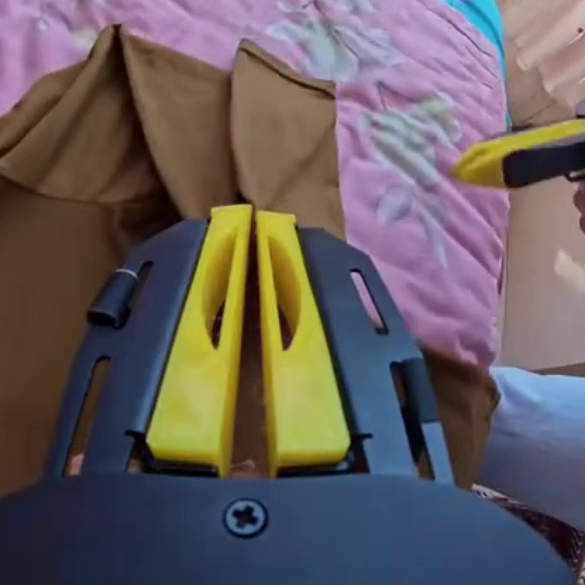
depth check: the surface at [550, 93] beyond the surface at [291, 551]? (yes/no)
yes
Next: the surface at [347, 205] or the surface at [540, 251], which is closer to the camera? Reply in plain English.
Checking the surface at [347, 205] against the surface at [540, 251], the one with less depth is the surface at [347, 205].
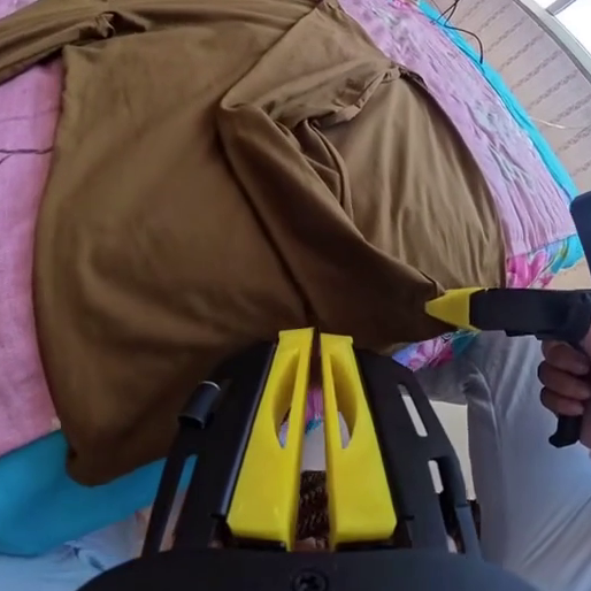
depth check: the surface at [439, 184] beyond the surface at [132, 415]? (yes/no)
yes
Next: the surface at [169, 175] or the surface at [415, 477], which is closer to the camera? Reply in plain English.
Checking the surface at [169, 175] against the surface at [415, 477], the one with less depth is the surface at [415, 477].
